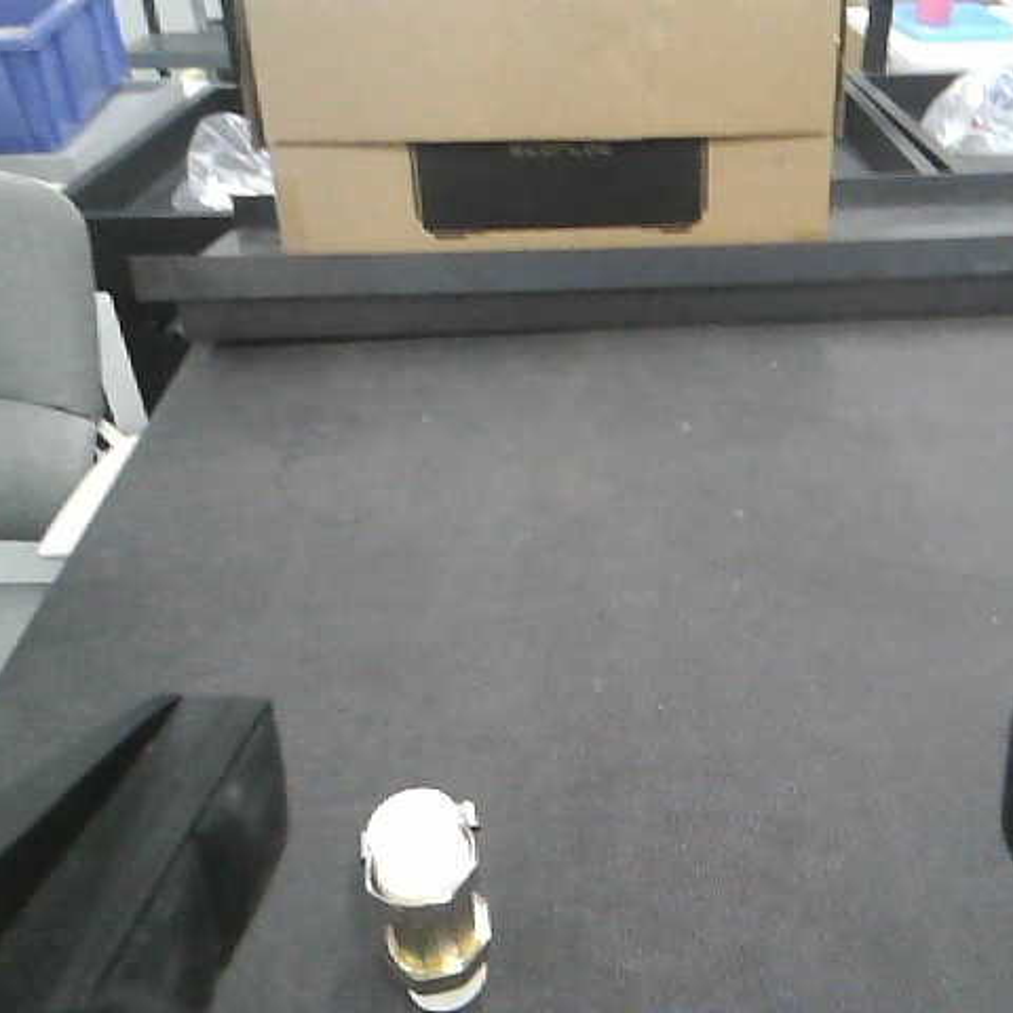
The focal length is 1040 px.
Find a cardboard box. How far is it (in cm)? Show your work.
Location: (543, 108)
Opposite edges: (258, 126), (832, 126)
Size in pixels = 832 − 258 = 574 px
True size ≈ 45.1 cm
Depth = focal length × true size ÷ size in pixels = 1040 × 45.1 ÷ 574 = 81.7 cm
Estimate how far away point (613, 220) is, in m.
0.867
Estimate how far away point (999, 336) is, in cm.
89.7
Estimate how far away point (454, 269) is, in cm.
84.5
